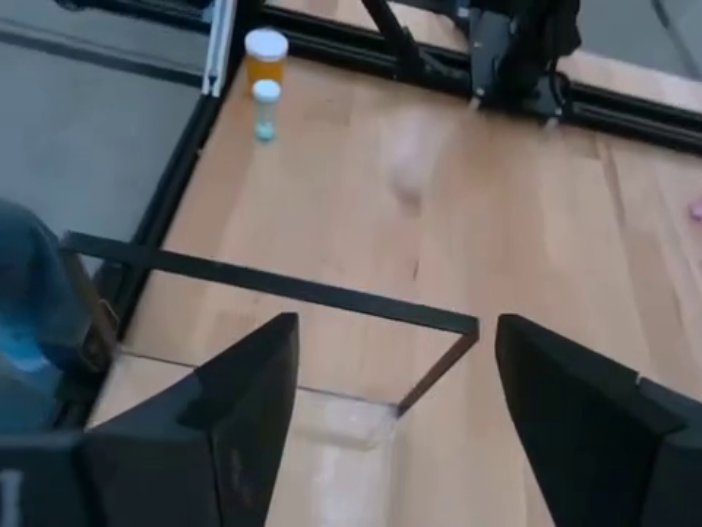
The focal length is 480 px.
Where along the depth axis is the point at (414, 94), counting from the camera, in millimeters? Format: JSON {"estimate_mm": 614}
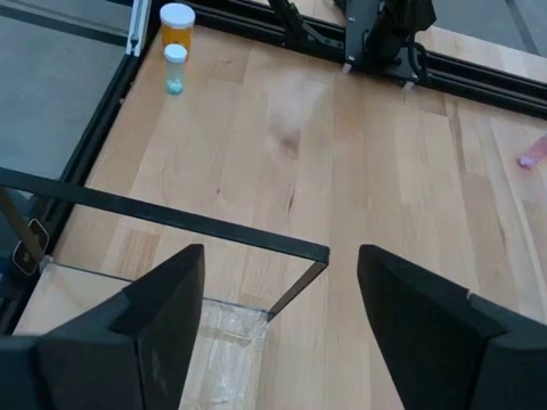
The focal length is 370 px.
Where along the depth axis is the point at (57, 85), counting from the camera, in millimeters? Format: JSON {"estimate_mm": 1394}
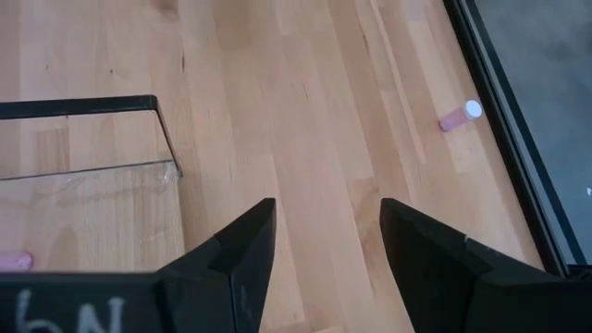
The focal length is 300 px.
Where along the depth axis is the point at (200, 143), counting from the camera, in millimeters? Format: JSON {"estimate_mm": 384}
